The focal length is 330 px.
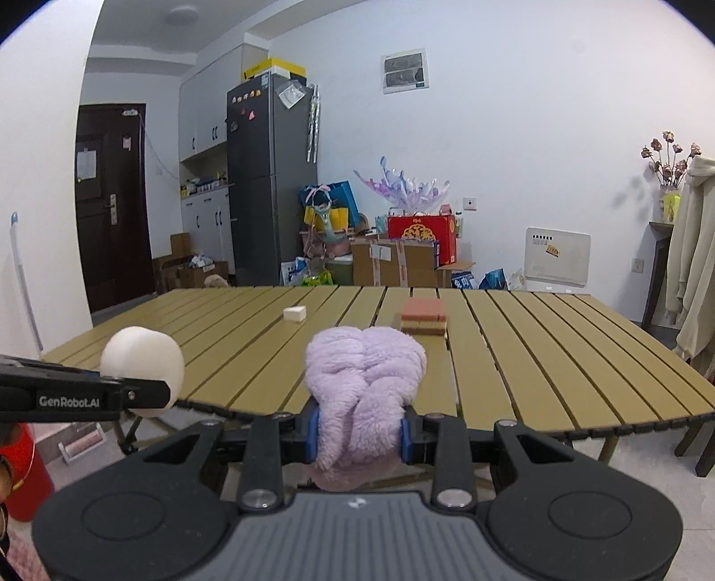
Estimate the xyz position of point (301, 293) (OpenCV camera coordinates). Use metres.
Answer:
(-0.139, -0.070, 0.781)

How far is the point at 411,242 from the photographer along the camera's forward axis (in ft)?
5.578

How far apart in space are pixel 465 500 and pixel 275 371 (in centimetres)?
37.7

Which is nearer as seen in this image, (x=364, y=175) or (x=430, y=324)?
(x=430, y=324)

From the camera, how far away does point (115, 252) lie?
2688 millimetres

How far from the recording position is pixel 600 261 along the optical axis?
5.526 ft

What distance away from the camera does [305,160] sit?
2.415 m

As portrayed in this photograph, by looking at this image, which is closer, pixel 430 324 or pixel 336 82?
pixel 430 324

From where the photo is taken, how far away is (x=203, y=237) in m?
3.173

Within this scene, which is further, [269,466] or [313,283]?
[313,283]

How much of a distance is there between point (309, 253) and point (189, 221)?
72.92 inches

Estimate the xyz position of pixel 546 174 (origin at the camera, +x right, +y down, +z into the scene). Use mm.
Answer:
(1181, -946, 1715)

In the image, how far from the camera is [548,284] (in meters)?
1.901

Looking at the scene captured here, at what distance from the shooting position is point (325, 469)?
4.44 inches

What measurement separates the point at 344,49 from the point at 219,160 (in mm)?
1690

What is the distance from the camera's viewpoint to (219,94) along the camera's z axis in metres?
2.476

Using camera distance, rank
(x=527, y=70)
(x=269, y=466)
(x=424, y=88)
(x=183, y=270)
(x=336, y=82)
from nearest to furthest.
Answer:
1. (x=269, y=466)
2. (x=527, y=70)
3. (x=424, y=88)
4. (x=336, y=82)
5. (x=183, y=270)

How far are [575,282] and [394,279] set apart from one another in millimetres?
1188

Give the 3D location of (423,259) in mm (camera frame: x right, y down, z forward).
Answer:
(335, -335, 1705)

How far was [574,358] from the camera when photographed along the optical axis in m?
0.396

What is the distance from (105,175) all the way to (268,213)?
80.22 inches

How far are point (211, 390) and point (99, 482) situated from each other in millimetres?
338

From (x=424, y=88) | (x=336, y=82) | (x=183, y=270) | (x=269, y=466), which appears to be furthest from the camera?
(x=183, y=270)
